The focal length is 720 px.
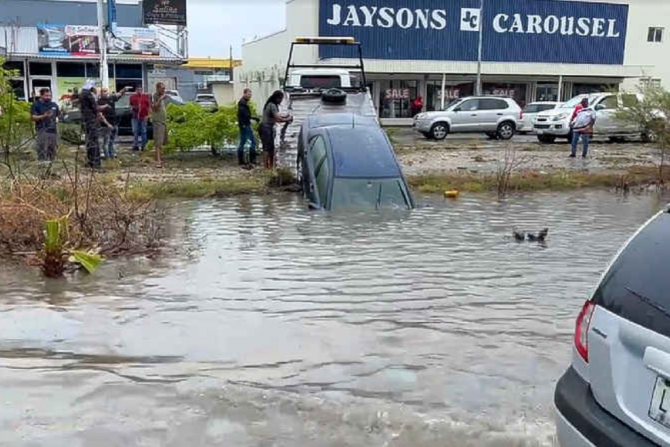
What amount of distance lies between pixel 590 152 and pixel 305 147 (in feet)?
40.6

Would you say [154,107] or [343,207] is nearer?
[343,207]

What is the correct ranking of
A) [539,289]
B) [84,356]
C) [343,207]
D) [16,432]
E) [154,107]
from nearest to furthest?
[16,432], [84,356], [539,289], [343,207], [154,107]

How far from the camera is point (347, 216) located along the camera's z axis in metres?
10.1

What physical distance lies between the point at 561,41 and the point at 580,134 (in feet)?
70.9

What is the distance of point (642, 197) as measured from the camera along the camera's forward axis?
13195 millimetres

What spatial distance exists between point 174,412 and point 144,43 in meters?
34.0

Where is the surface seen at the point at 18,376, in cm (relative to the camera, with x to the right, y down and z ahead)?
(-196, 94, 444)

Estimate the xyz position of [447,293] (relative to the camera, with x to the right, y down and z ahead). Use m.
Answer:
(1.02, 0.64, 6.52)

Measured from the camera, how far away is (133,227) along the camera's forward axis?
8.34 m

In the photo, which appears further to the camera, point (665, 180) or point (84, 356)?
point (665, 180)

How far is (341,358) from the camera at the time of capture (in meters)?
4.89

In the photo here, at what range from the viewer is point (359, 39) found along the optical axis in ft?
118

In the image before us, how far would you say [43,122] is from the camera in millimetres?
14117

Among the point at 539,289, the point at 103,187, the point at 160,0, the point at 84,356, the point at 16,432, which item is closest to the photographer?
the point at 16,432

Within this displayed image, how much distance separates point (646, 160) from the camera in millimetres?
18672

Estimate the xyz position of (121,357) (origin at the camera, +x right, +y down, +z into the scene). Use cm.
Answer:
(-145, 91, 486)

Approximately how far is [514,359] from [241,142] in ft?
38.2

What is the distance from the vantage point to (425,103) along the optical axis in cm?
3928

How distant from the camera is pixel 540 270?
7441 mm

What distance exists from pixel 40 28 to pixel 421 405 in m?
34.7

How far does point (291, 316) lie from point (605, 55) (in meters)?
39.0

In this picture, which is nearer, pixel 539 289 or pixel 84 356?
pixel 84 356
